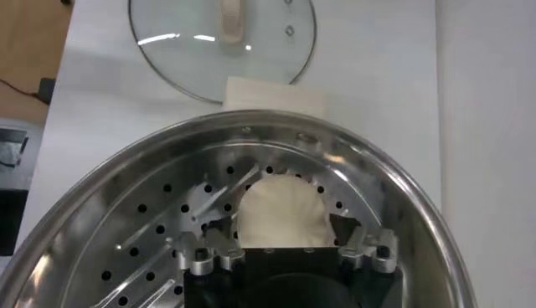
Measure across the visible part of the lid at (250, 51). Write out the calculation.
Actual span ≈ 25.8 cm
Endpoints: (141, 51), (311, 51)
Span in the image = 311 - 141 = 170 px
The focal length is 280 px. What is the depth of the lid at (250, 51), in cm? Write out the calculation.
Depth = focal length * actual span / span in the image = 280 * 25.8 / 170 = 42.5 cm
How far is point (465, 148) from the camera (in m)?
0.443
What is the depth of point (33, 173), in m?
0.342
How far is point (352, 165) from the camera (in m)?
0.243
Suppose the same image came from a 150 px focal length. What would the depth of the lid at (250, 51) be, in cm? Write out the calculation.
Depth = focal length * actual span / span in the image = 150 * 25.8 / 170 = 22.8 cm
